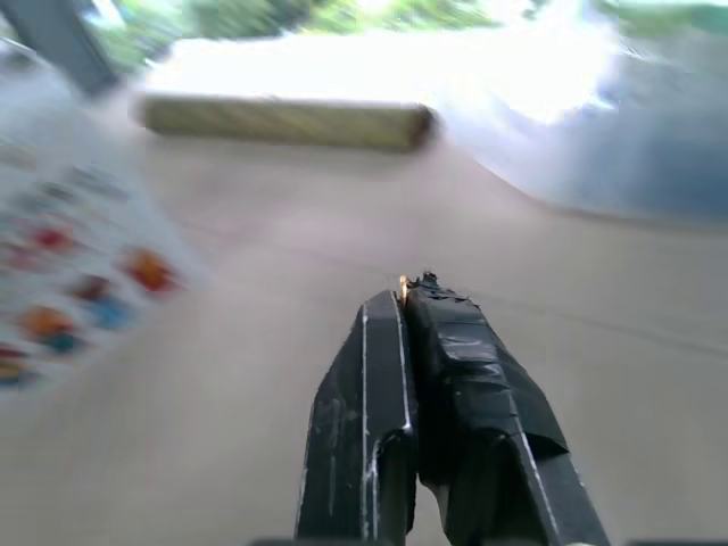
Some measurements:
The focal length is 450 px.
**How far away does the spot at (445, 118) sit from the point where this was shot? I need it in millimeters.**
about 372 mm

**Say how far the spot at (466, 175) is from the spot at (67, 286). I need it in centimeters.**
about 28.2 cm

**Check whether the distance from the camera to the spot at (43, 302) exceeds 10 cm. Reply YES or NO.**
YES

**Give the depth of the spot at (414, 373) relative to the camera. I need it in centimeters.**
about 7.5 cm

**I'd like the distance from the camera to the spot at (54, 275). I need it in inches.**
about 11.0 in

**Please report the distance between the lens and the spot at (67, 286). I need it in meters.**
about 0.286 m

